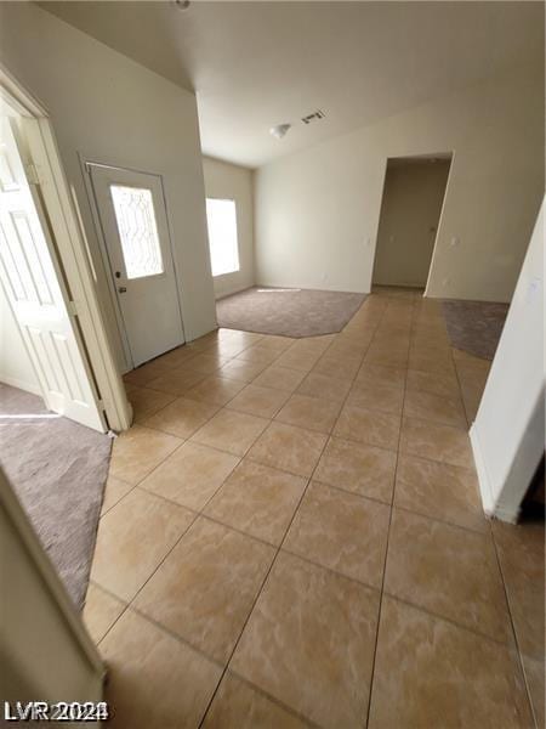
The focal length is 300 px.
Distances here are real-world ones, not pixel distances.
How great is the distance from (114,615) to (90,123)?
339 centimetres

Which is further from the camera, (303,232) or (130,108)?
(303,232)

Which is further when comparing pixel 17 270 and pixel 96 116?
pixel 96 116

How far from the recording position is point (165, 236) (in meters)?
3.37

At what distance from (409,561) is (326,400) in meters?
1.43

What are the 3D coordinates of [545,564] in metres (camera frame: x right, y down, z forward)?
(1.26, 0.93, 1.37)

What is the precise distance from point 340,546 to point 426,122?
669 cm

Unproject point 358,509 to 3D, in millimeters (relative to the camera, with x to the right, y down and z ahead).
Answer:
(475, 805, 1646)

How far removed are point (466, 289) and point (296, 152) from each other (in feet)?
14.9

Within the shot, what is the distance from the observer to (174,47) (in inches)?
103

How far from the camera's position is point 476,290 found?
5863mm

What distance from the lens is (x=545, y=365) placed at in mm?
1303

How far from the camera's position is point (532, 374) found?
1397 mm

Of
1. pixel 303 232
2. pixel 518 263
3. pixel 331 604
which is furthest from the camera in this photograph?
pixel 303 232

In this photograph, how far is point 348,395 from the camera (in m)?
2.74

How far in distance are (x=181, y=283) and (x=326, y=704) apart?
3712 mm

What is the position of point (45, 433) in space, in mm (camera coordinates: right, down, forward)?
(-1782, 537, 2320)

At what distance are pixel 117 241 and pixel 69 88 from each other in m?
1.10

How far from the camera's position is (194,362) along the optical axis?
3461 mm

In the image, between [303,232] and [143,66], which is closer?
[143,66]

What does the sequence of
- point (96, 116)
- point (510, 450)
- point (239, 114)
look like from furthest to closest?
point (239, 114), point (96, 116), point (510, 450)

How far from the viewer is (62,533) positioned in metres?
1.55

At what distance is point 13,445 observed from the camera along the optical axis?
219 cm
